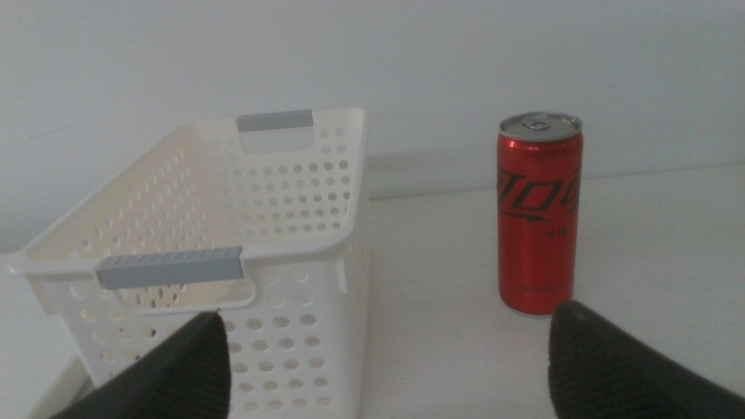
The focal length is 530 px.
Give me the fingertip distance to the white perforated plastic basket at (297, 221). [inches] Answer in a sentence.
From the end effector fingertips to the white perforated plastic basket at (297, 221) it is 16.8 in.
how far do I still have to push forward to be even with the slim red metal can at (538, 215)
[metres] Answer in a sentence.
The remaining forward travel before the fingers are even with the slim red metal can at (538, 215) is 0.225 m.
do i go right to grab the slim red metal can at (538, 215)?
yes
